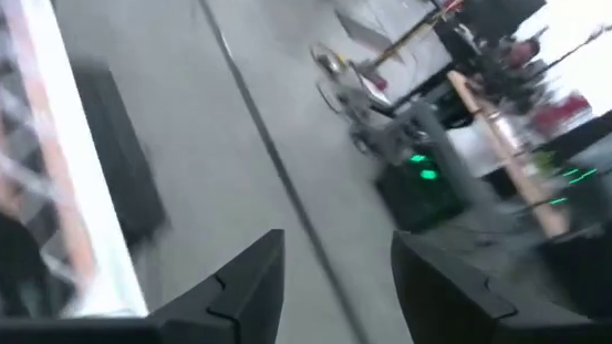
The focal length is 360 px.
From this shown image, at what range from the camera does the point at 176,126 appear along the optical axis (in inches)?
69.50

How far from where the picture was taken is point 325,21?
4.124 m

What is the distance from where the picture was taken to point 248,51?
264.7 cm

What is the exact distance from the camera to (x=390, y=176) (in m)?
2.799

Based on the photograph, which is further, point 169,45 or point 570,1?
point 570,1

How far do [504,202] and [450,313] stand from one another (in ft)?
9.703

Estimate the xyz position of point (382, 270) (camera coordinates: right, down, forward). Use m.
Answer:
(0.488, 0.630, 2.273)

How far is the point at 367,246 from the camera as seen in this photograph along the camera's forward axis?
7.614 ft

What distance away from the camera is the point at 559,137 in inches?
113.12

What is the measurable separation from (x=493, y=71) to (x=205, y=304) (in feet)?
11.367

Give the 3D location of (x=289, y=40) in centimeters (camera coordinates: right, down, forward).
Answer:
(-14.8, -116.9, 321.9)

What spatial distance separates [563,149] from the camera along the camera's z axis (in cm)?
282.7

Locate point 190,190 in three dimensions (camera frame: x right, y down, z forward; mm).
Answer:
(-516, 85, 1604)

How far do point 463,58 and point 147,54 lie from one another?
2.524m

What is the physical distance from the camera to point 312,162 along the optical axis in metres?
2.427

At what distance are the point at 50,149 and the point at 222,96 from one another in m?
2.019

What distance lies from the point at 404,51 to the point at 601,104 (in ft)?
5.887

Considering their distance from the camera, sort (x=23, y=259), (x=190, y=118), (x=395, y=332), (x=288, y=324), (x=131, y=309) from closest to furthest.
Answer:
1. (x=23, y=259)
2. (x=131, y=309)
3. (x=288, y=324)
4. (x=190, y=118)
5. (x=395, y=332)

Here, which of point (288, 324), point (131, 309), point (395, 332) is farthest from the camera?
point (395, 332)

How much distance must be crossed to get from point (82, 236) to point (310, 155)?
2.274 m

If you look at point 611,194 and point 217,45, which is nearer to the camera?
point 217,45

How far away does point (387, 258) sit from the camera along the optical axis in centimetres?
238.7

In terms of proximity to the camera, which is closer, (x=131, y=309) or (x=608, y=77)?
(x=131, y=309)
